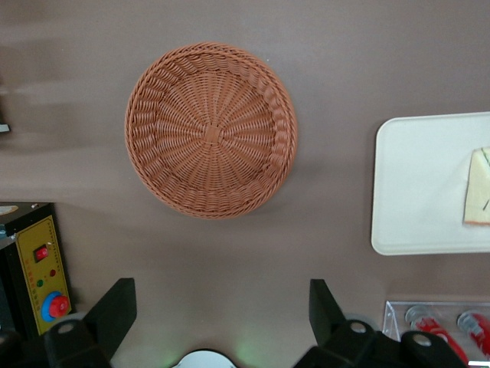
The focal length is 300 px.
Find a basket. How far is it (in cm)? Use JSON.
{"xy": [211, 133], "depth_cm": 53.9}
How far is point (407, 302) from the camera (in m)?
0.621
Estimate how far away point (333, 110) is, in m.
0.526
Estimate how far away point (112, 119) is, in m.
0.556
